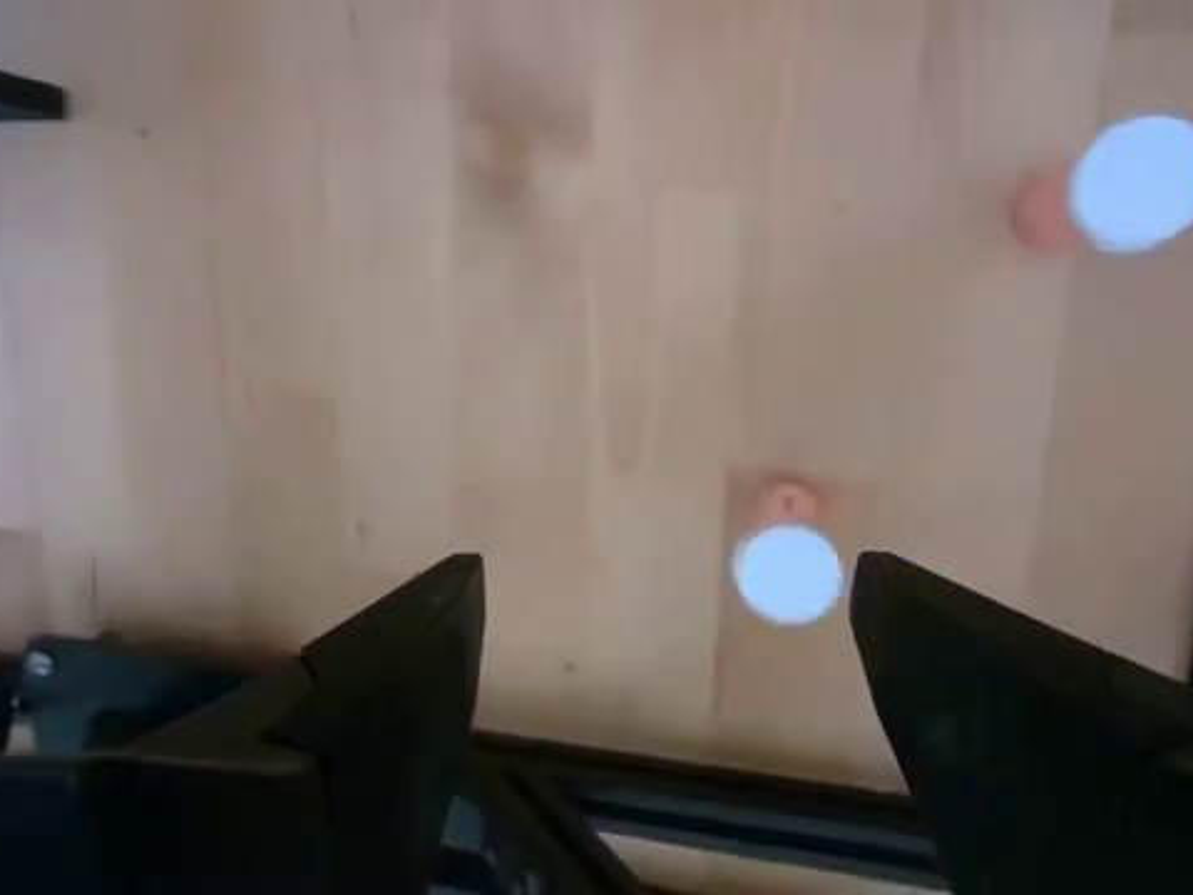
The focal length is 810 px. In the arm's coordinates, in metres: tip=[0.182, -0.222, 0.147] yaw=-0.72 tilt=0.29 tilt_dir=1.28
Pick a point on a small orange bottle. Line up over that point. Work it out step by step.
Small orange bottle: at (789, 560)
Going straight down, the gripper lands at: (677, 475)
Offset right in the picture ≈ 0.028 m
Offset up in the picture ≈ -0.014 m
Picture right, in the arm's axes = (cos(yaw), sin(yaw)) = (cos(-0.72), sin(-0.72)) = (0.752, -0.659)
Picture up, in the arm's axes = (-sin(yaw), cos(yaw)) = (0.659, 0.752)
Move = offset right × picture right + offset up × picture up = 0.028 × (0.752, -0.659) + (-0.014) × (0.659, 0.752) = (0.012, -0.029) m
Goal = tip + move = (0.182, -0.222) + (0.012, -0.029) = (0.194, -0.251) m
Distance to move = √(0.012² + (-0.029)²) = 0.031 m
Lined up to begin with (within 0.02 m)? 0.031 ≥ 0.02, so no
